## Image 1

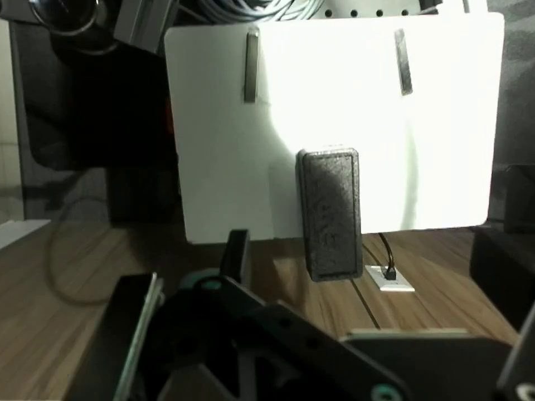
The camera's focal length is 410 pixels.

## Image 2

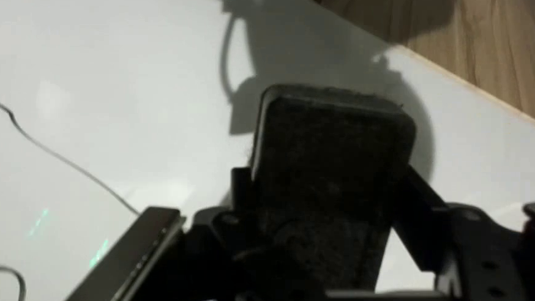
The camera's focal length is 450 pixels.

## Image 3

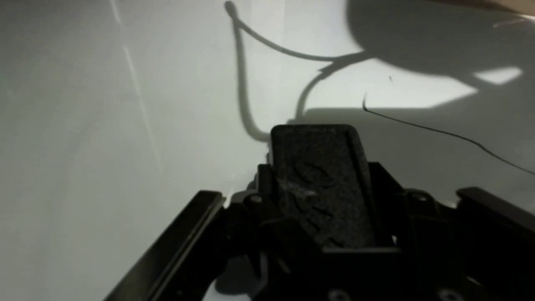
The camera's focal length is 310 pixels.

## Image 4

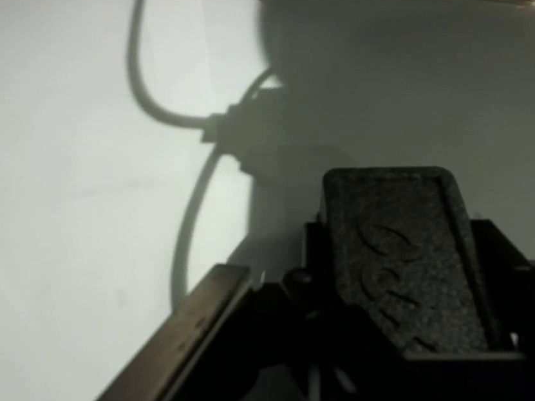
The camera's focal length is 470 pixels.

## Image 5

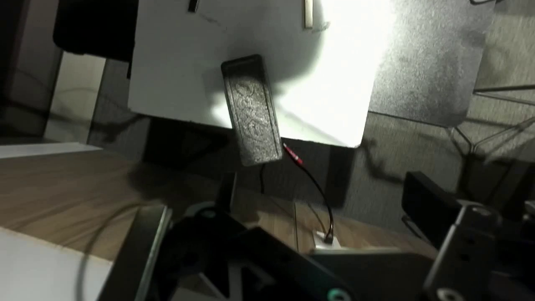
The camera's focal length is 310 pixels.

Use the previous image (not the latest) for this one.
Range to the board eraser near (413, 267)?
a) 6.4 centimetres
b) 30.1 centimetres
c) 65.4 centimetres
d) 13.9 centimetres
d
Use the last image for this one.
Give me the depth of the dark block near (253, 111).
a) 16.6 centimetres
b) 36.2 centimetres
b
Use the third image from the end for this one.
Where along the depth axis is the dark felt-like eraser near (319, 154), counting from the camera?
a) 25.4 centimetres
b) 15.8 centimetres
b
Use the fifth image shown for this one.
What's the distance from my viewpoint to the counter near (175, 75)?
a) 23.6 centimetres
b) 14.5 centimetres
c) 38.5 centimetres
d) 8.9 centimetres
c
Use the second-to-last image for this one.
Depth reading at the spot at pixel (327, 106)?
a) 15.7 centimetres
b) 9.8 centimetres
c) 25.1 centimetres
c
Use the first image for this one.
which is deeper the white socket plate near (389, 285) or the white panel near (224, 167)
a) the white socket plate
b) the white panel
a
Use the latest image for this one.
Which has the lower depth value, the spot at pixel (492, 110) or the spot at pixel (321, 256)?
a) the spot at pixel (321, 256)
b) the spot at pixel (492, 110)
a
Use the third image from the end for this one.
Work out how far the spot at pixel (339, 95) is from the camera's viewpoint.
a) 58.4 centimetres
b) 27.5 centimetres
b
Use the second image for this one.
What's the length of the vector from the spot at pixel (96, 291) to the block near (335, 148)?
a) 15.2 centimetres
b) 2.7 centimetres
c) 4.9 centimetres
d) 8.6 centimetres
d
